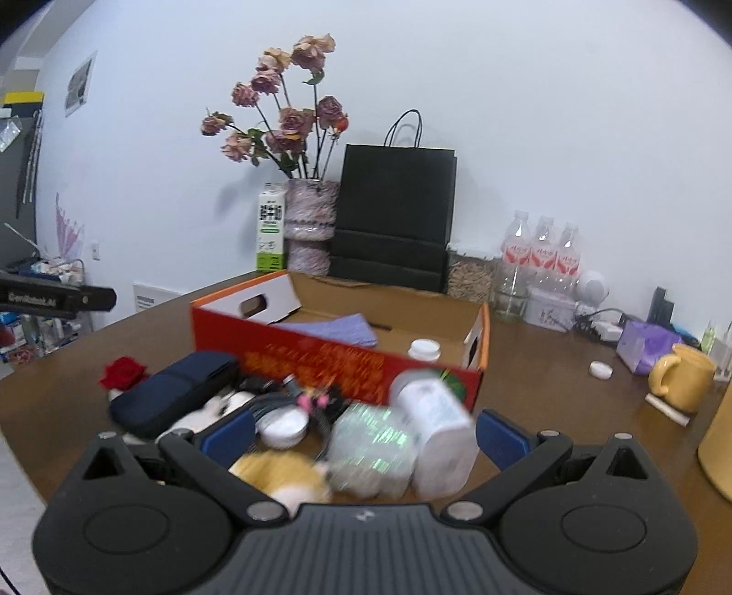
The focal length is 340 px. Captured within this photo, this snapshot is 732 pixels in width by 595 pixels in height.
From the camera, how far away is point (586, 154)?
23.85 inches

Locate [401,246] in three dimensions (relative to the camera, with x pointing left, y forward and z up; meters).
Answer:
(-0.074, 0.723, 0.183)

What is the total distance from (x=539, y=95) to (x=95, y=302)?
91.3 cm

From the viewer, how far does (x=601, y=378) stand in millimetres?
439

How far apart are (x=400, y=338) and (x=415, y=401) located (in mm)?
272

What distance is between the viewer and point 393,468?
0.213 metres

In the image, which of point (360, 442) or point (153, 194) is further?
point (153, 194)

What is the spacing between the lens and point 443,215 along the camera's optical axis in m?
0.668

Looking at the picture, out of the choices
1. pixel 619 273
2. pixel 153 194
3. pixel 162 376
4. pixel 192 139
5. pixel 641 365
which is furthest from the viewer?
pixel 153 194

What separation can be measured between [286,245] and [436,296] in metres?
0.504

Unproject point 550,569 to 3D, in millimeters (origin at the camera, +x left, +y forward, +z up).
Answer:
(-28, 37, -37)

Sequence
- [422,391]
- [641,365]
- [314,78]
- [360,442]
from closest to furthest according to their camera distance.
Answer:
1. [360,442]
2. [422,391]
3. [641,365]
4. [314,78]

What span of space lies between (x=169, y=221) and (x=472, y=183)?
3.410ft

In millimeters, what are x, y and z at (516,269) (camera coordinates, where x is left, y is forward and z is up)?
(-322, 679, 132)

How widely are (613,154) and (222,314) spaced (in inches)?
34.81

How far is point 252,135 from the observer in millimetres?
688

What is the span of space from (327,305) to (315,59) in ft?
1.536

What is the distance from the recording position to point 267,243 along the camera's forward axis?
2.769 ft

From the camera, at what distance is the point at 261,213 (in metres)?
0.818

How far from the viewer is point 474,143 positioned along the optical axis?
69.4 centimetres

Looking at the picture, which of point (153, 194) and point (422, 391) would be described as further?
point (153, 194)

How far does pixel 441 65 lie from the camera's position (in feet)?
2.109

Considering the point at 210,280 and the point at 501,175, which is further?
the point at 210,280
